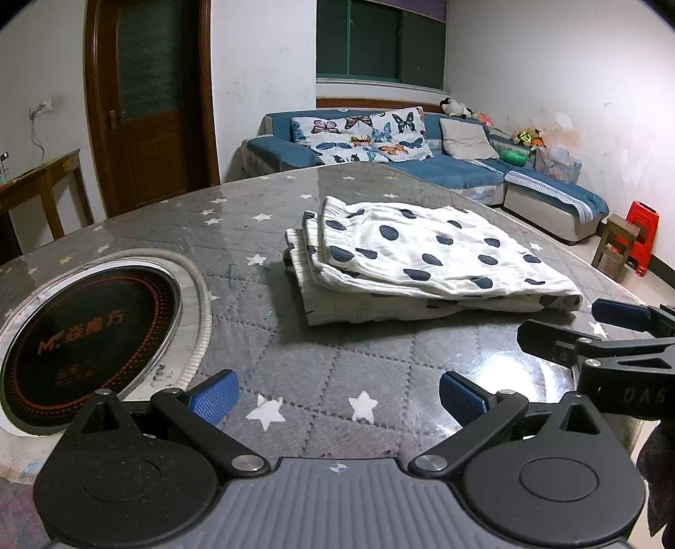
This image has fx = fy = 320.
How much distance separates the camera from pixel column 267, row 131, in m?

about 1.954 meters

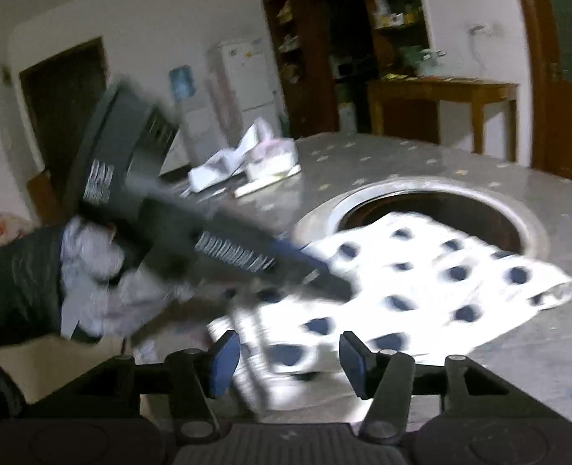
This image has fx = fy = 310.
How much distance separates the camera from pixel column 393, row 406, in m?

about 0.061 meters

